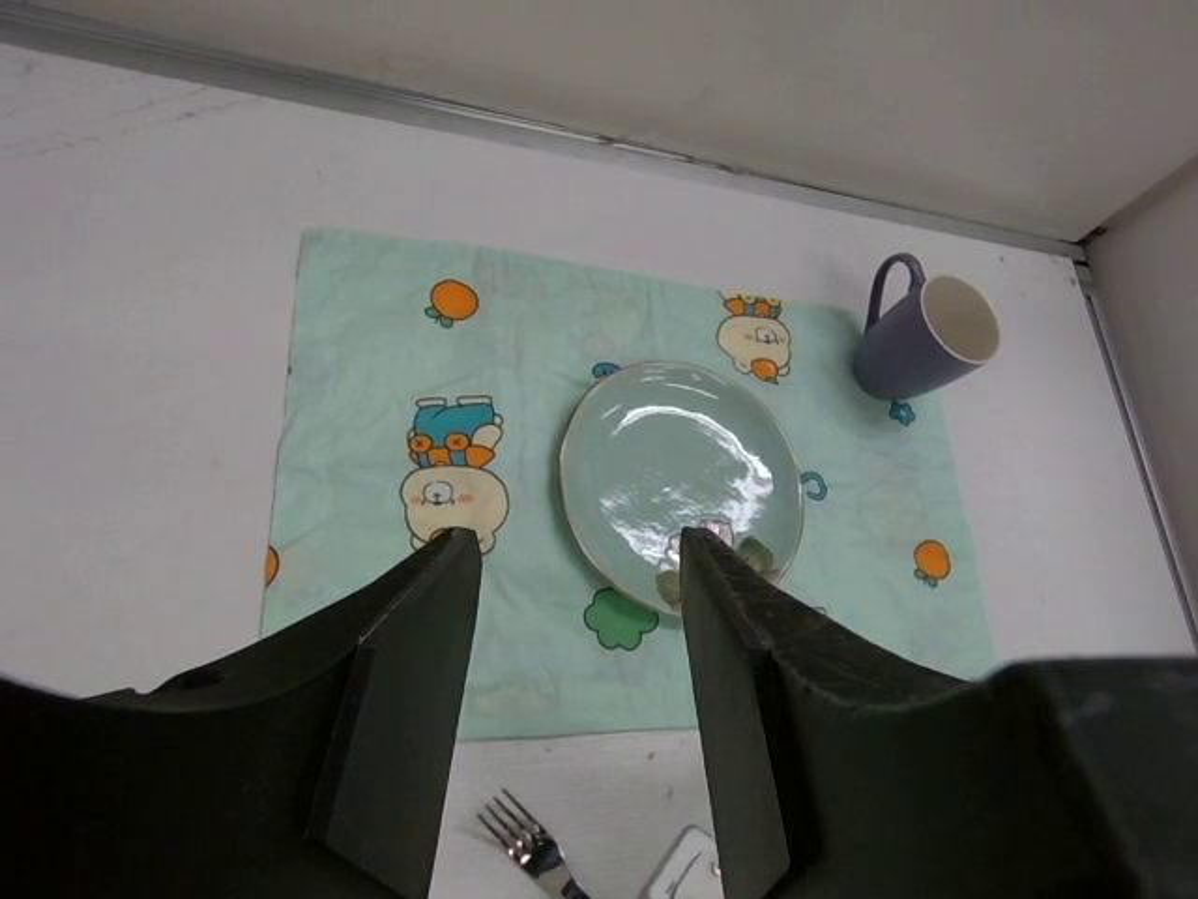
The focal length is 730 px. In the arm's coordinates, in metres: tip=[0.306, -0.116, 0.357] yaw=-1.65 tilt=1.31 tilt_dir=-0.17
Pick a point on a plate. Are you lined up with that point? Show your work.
Plate: pixel (671, 448)
Spot straight below the gripper: (413, 694)
Error right in the picture: about 0.176 m
Error up in the picture: about 0.185 m
Picture right, in the arm's axes = (cos(yaw), sin(yaw)) = (cos(-1.65), sin(-1.65)) = (-0.079, -0.997)
Picture up, in the arm's axes = (-sin(yaw), cos(yaw)) = (0.997, -0.079)
Move = error right * picture right + error up * picture up = 0.176 * (-0.079, -0.997) + 0.185 * (0.997, -0.079) = (0.171, -0.190) m
Target = tip + move = (0.306, -0.116) + (0.171, -0.190) = (0.477, -0.306) m
Distance to move = sqrt(0.171^2 + (-0.190)^2) = 0.256 m
Lined up (within 0.02 m)? 0.256 >= 0.02, so no
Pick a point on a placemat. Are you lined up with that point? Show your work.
Placemat: pixel (446, 356)
Spot straight below the gripper: (413, 694)
Error right in the picture: about 0.001 m
Error up in the picture: about 0.234 m
Picture right, in the arm's axes = (cos(yaw), sin(yaw)) = (cos(-1.65), sin(-1.65)) = (-0.079, -0.997)
Picture up, in the arm's axes = (-sin(yaw), cos(yaw)) = (0.997, -0.079)
Move = error right * picture right + error up * picture up = 0.001 * (-0.079, -0.997) + 0.234 * (0.997, -0.079) = (0.233, -0.019) m
Target = tip + move = (0.306, -0.116) + (0.233, -0.019) = (0.539, -0.135) m
Distance to move = sqrt(0.233^2 + (-0.019)^2) = 0.234 m
Lined up (within 0.02 m)? 0.234 >= 0.02, so no
